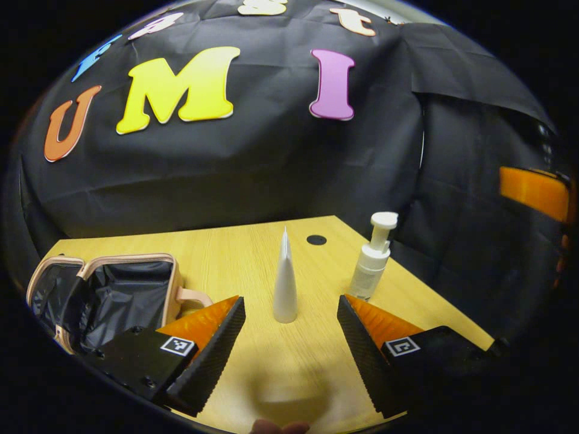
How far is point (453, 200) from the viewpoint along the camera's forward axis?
0.49m

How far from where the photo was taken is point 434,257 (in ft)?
1.90

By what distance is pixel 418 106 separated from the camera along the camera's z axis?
1.730 ft

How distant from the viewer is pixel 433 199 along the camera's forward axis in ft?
1.88

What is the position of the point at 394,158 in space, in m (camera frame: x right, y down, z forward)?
(0.379, -0.244, 0.589)

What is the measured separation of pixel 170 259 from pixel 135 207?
296 millimetres

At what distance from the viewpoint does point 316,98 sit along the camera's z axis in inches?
17.53

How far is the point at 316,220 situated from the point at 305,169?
0.601 ft

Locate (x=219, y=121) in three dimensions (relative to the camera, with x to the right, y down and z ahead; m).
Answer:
(-0.179, -0.273, 0.403)

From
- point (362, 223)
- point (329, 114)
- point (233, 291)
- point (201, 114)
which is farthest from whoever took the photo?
point (362, 223)

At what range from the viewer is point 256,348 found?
0.20 m

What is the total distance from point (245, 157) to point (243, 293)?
14.29 inches

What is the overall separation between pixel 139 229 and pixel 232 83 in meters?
0.54

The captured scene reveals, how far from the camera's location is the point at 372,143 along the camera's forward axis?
1.818 feet

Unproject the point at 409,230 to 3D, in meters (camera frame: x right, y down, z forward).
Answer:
(0.501, 0.063, 0.684)

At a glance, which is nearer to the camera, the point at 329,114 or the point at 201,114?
the point at 201,114

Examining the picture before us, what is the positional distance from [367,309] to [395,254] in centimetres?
77.5

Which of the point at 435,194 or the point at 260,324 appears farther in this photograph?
the point at 435,194

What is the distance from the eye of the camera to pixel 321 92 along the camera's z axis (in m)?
0.44

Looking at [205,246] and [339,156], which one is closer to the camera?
[205,246]

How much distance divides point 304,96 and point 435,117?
1.741 feet

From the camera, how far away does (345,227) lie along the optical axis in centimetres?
55.4

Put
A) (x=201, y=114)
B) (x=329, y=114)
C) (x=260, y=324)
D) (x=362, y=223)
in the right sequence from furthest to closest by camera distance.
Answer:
(x=362, y=223) > (x=329, y=114) > (x=201, y=114) > (x=260, y=324)
